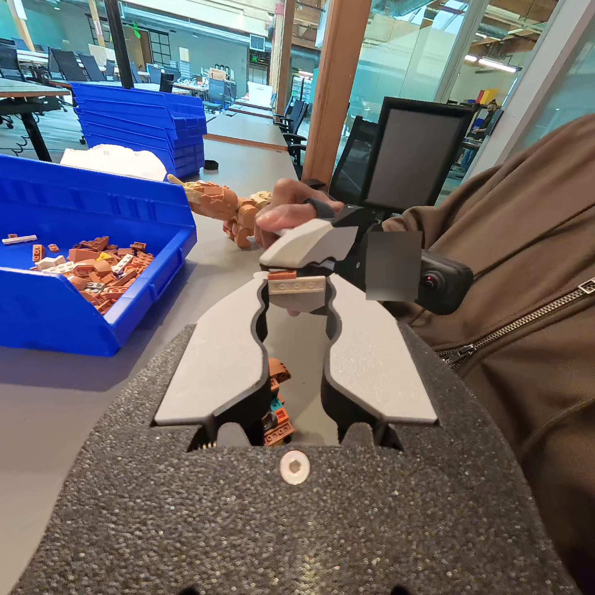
From the lens, the black monitor at (415, 154) is about 76.8 cm away.
The distance between the lens and the spot at (169, 227) is 35.1 cm.
Looking through the camera, the blue bin at (154, 289) is about 25.1 cm away.
As for the light grey plate at (299, 285) and the brown jacket sleeve at (515, 289), the farther away is the brown jacket sleeve.
Given the small brown brick at (282, 275) and the spot at (149, 407), the farther one from the lens is the small brown brick at (282, 275).
Along the camera's viewing axis, the spot at (413, 86) is 296.2 cm out.
From the viewpoint of this photo, the spot at (356, 89) is 399.7 cm away.
